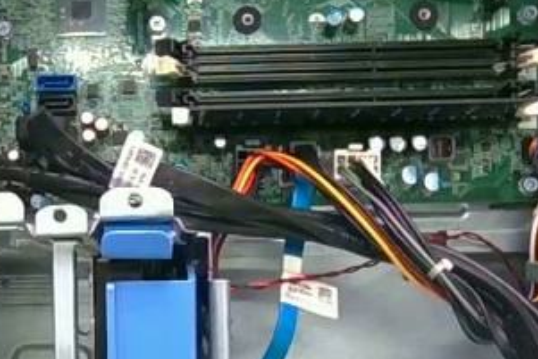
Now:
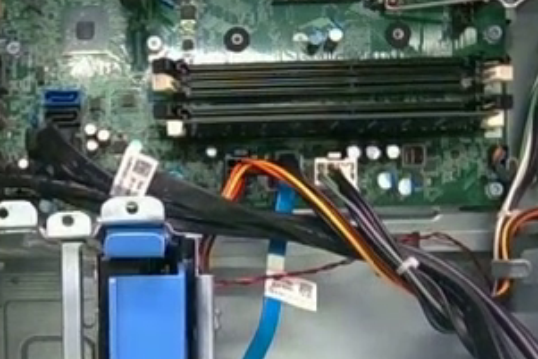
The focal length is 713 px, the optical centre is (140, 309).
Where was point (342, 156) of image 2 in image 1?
[364, 147]
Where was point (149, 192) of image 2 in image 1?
[153, 184]
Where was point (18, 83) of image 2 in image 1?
[9, 67]
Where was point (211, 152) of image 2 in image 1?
[220, 143]
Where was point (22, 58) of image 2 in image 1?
[13, 39]
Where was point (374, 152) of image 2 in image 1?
[399, 144]
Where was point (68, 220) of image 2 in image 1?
[60, 215]
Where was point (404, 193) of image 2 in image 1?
[431, 189]
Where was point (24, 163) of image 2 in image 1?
[14, 154]
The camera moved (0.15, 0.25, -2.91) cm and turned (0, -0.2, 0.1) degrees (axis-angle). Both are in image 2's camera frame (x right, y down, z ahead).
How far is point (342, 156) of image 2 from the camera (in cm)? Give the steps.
Same point in image 1: (364, 147)
Lens distortion: small
With the camera's turn undone = (364, 147) rotated by (0, 0.2, -0.1) degrees = (366, 146)
Disparity in x = 366 - 342 = 24 px
Pixels from centre = 366 - 140 = 226 px
Depth = (focal length * move right - pixels from centre * move ahead) / disparity = (713 * 0.15 - 226 * (-2.91)) / 24 = (106.95 - (-657.66)) / 24 = 764.61 / 24 = 31.9 cm
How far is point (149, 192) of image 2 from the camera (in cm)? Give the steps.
Same point in image 1: (153, 184)
Lens distortion: small
With the camera's turn undone = (153, 184) rotated by (0, 0.2, -0.1) degrees = (155, 184)
Disparity in y = 184 - 192 = -8 px, too small to triangulate
Depth: about 27.0 cm
